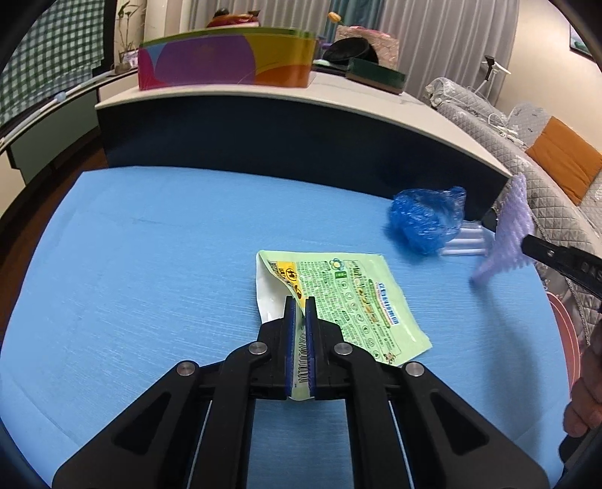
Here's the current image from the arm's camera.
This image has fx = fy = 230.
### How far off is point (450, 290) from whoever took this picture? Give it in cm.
Roughly 18.8 centimeters.

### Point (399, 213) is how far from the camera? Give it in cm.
Roughly 21.0 centimeters.

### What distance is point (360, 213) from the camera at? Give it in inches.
Roughly 9.3 inches.

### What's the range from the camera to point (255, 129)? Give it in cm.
Roughly 21.8 centimeters.

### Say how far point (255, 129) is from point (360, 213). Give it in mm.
Roughly 142 millimeters.

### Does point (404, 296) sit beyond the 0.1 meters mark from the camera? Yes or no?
Yes.

